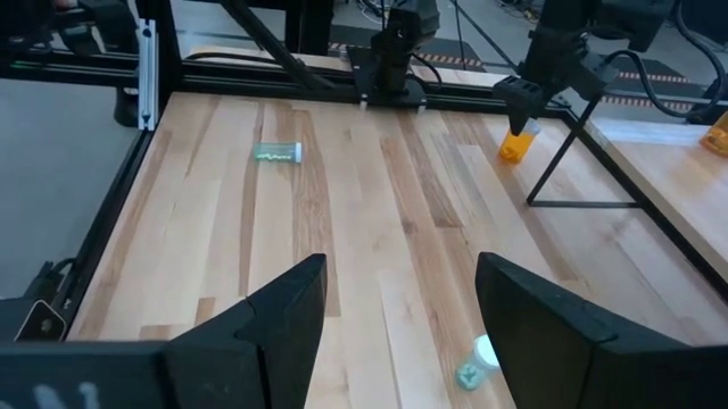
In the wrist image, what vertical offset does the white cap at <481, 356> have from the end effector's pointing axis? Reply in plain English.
The gripper-frame vertical offset from the gripper line to the white cap at <481, 356> comes out to 0.158 m down.
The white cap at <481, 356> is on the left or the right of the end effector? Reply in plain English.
The white cap at <481, 356> lies to the gripper's right.
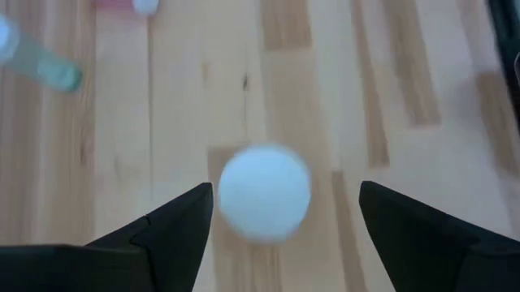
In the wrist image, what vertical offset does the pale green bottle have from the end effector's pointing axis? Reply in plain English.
The gripper-frame vertical offset from the gripper line to the pale green bottle comes out to 0.053 m up.
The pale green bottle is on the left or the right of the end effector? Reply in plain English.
The pale green bottle lies to the gripper's left.
